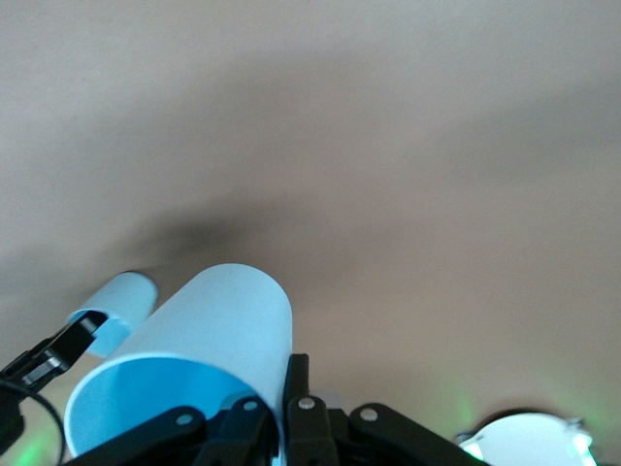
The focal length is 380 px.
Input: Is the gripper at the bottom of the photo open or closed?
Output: Closed on a cup's wall
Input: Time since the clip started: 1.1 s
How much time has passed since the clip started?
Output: 1.1 s have passed since the clip started.
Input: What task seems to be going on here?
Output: A robot seems to be picking up or moving light blue cups.
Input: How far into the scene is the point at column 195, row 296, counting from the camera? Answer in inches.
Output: 6.3 inches
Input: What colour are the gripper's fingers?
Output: Black
